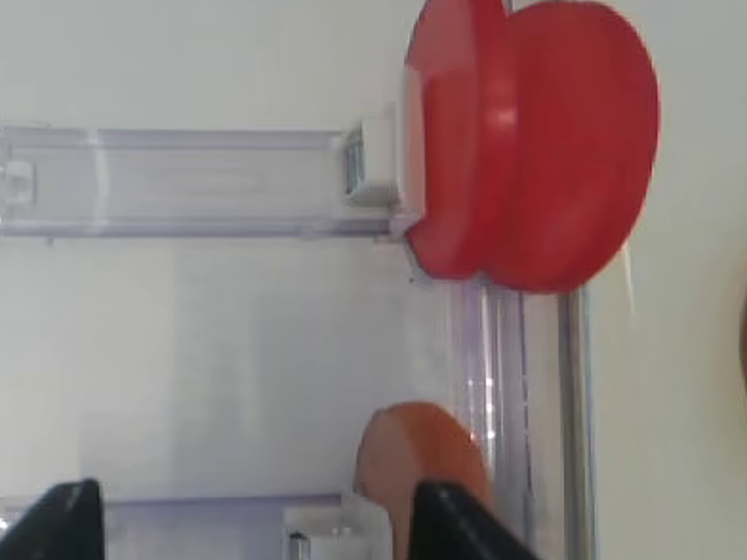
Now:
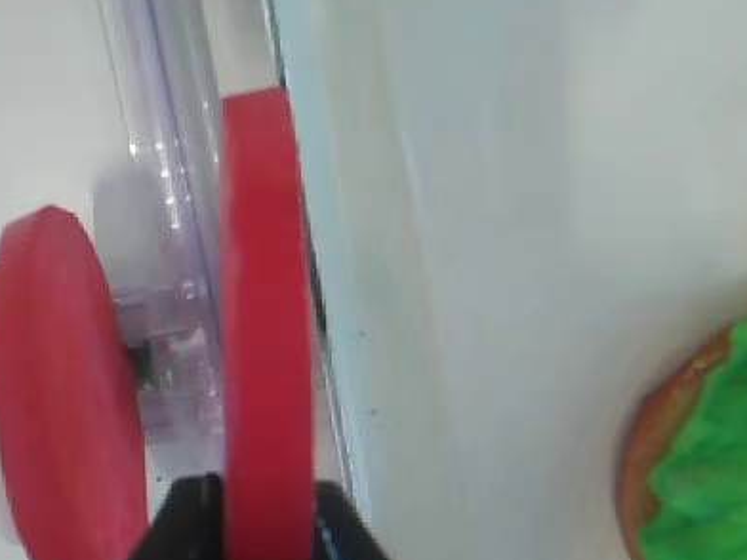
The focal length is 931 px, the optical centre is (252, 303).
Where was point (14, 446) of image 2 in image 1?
[503, 59]
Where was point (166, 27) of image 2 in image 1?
out of view
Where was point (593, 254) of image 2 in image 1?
[740, 162]
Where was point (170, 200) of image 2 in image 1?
hidden
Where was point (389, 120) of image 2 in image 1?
hidden
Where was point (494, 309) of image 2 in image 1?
[672, 190]
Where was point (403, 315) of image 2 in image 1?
hidden
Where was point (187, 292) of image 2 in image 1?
hidden
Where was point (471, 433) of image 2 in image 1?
[648, 280]
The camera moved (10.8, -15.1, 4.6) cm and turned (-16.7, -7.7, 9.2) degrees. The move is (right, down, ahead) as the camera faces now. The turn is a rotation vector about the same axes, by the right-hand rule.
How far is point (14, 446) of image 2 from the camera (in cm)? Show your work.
Match in image 1: (503, 59)
Lens distortion: small
Corrected for the turn = (503, 59) rotated by (16.7, 7.7, -9.2) degrees = (615, -344)
Shift in y = -344 - 446 = -790 px
Pixels from centre = -344 - 303 = -647 px
Depth = (focal length * move down - pixels from centre * move ahead) / shift = (931 * (-15.1) - (-647) * 4.6) / (-790) = (-14058.1 - (-2976.2)) / (-790) = -11081.9 / (-790) = 14.0 cm
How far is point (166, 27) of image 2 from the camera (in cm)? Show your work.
Match in image 1: out of view, so can't triangulate
Depth ~ 20.7 cm
